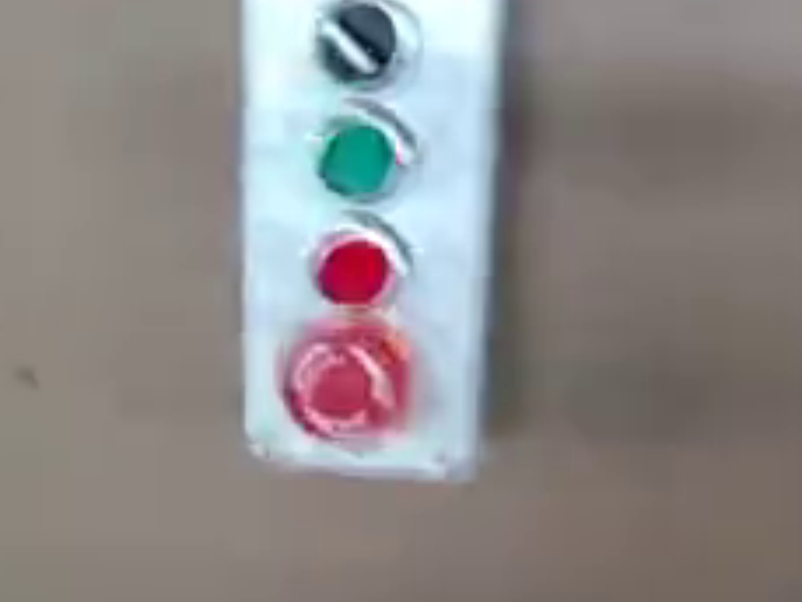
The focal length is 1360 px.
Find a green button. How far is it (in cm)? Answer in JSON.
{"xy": [362, 162], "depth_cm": 38.8}
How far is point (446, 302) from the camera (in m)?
0.407
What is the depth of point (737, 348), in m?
0.473
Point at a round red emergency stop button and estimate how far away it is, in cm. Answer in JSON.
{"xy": [348, 372], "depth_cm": 40.2}
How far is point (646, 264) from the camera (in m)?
0.467
